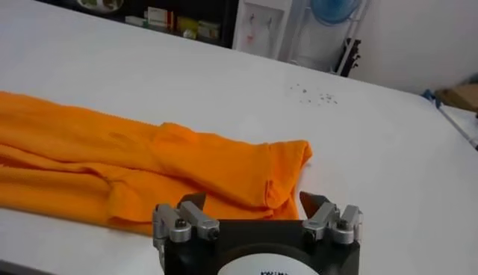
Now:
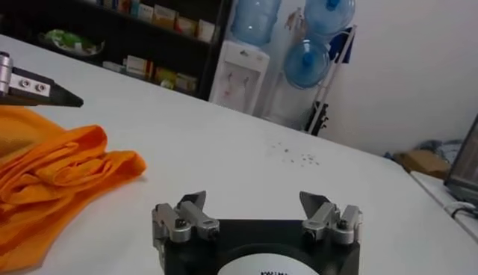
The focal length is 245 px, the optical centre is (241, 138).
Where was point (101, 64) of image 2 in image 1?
[124, 20]
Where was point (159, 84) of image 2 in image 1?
[181, 34]
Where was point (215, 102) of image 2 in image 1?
[238, 48]
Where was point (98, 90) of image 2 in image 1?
[124, 47]
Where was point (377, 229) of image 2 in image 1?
[388, 160]
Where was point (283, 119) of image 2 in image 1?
[311, 61]
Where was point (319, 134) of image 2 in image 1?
[350, 75]
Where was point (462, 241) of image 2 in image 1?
out of view
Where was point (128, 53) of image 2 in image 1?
[148, 5]
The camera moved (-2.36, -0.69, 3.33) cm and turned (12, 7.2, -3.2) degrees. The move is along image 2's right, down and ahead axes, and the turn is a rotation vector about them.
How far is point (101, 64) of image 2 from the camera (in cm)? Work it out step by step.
In image 1: (124, 20)
Lens distortion: small
With the camera's turn undone = (124, 20) rotated by (-12, -7.2, 3.2) degrees = (100, 66)
Disparity in y = 66 - 64 = 2 px, too small to triangulate
Depth by eye ≈ 169.7 cm
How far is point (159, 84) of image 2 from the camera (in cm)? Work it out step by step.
In image 1: (181, 34)
Lens distortion: small
With the camera's turn undone = (181, 34) rotated by (-12, -7.2, 3.2) degrees = (157, 84)
Disparity in x = 157 - 159 = -2 px, too small to triangulate
Depth by eye ≈ 174.9 cm
